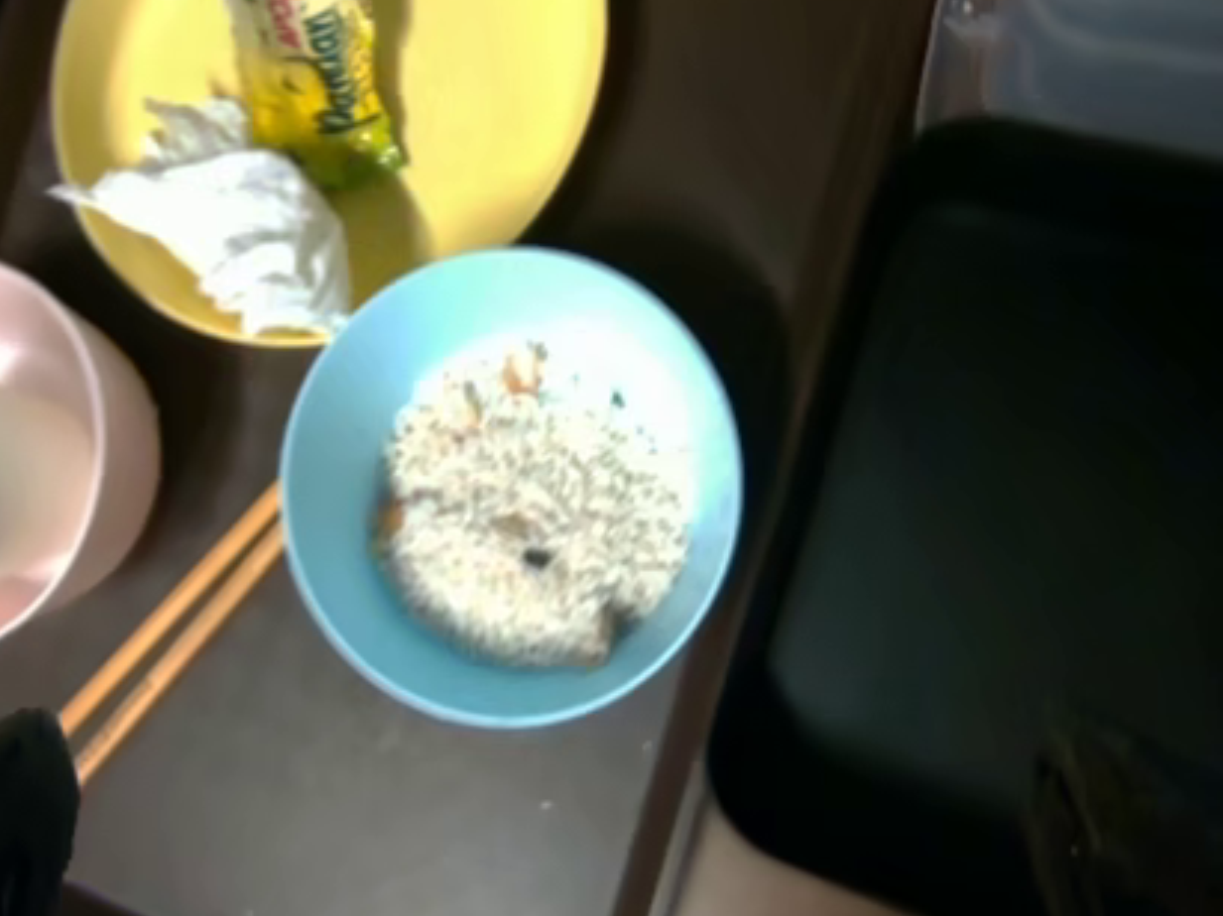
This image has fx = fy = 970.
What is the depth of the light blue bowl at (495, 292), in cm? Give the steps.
Physical size ~ 12.2 cm
Opposite edges: (483, 255), (541, 724)
Size in the image = sqrt((541 - 483)**2 + (724 - 255)**2) = 473 px
Depth = focal length * physical size / size in the image = 970 * 12.2 / 473 = 25.0 cm
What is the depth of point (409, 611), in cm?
27.4
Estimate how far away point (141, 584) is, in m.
0.318
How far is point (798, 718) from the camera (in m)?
0.266
